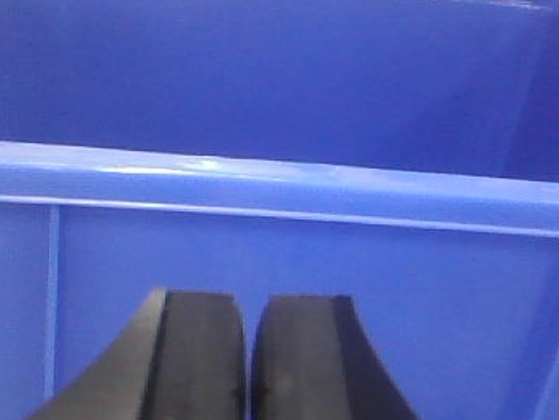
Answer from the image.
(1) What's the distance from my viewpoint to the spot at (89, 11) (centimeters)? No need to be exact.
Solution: I'd say 55 centimeters.
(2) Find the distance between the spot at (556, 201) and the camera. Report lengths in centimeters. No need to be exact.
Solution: Maybe 28 centimeters.
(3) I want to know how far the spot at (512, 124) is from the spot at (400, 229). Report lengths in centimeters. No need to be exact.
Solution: They're about 38 centimeters apart.
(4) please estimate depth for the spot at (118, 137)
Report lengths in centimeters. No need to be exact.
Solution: Looks like 59 centimeters.
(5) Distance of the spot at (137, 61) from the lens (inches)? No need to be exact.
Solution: Roughly 22 inches.
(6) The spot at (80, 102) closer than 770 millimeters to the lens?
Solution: yep
